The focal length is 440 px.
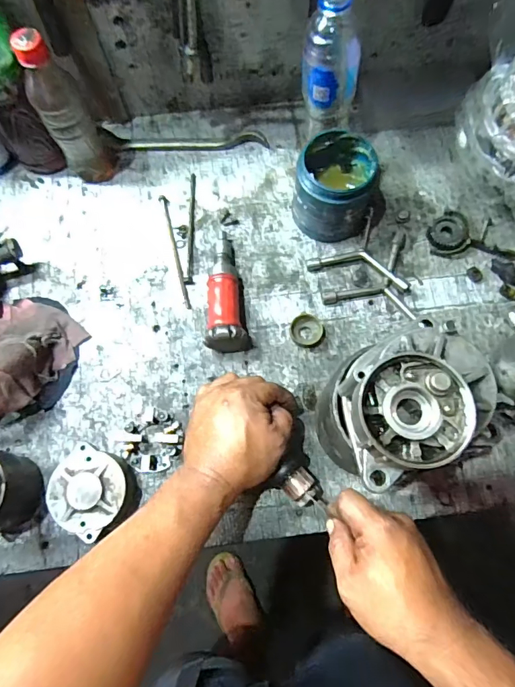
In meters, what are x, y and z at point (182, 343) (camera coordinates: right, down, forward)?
(-0.091, 0.000, 0.539)

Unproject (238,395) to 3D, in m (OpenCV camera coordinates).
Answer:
(-0.018, 0.050, 0.424)

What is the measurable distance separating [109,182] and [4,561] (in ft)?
1.564

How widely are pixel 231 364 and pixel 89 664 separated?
321 millimetres

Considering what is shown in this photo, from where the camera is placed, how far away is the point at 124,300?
0.556 m

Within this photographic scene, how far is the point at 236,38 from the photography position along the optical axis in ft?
1.777

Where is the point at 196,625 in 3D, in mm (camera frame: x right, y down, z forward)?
(-164, 759, 1191)

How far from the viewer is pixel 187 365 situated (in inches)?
20.91

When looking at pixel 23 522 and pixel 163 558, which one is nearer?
pixel 163 558

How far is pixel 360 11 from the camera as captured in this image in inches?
21.17

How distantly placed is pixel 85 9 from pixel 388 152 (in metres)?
0.408

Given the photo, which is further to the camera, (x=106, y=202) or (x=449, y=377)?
(x=106, y=202)

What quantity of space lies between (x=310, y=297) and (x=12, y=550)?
43.9cm

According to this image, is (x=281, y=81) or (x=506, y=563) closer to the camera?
(x=281, y=81)

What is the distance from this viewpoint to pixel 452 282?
0.560m

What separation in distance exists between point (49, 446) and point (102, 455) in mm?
81

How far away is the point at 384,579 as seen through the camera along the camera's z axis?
13.48 inches

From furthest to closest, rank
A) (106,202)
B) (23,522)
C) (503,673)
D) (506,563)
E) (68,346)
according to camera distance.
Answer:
(506,563) → (106,202) → (68,346) → (23,522) → (503,673)

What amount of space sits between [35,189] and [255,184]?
299 mm

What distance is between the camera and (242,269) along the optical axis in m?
0.566

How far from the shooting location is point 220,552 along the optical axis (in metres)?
1.280

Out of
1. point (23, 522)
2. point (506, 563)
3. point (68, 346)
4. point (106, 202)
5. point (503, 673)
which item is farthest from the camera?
point (506, 563)

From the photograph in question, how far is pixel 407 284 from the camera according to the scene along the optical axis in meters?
0.536
